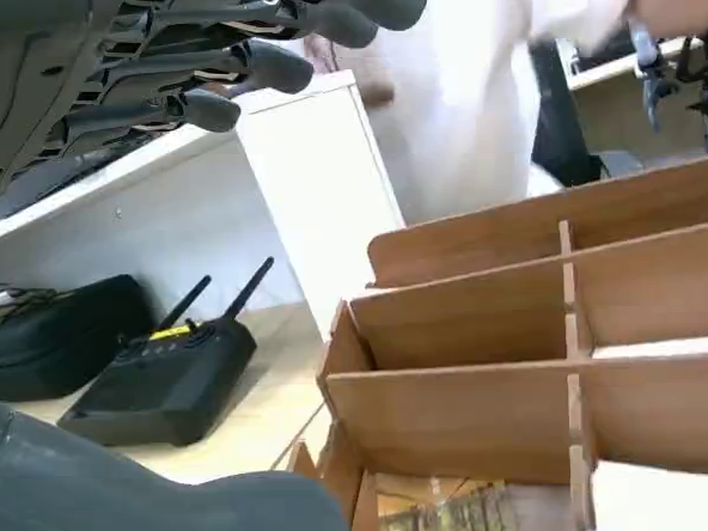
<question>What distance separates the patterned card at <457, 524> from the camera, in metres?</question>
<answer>0.202 metres.</answer>
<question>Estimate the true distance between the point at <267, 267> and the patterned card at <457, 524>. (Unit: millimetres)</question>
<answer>440 millimetres.</answer>
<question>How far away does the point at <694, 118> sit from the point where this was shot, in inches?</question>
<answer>90.5 inches.</answer>
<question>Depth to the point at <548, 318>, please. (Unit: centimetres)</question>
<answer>22.2 centimetres.</answer>
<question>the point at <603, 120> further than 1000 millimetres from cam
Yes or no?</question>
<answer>Yes.</answer>
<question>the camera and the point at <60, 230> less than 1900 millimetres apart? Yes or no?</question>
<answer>Yes.</answer>
